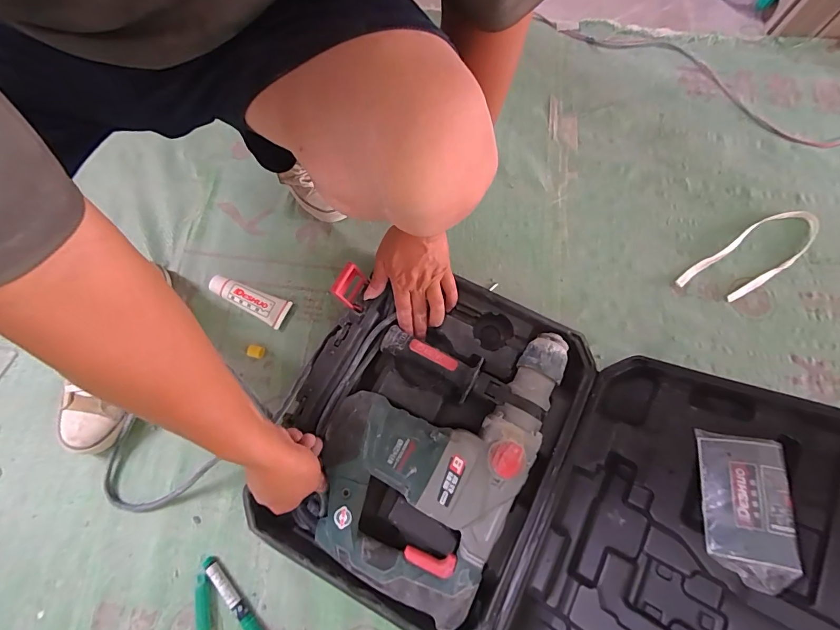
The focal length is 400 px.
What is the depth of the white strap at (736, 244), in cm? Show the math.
Endpoints: (680, 287), (790, 211)
Actual span ≈ 21.2 cm
Apparent span = √((790 − 680)² + (287 − 211)²) = 134 px
Distance from the camera = focal length × actual span ÷ apparent span = 400 × 21.2 ÷ 134 = 63.3 cm
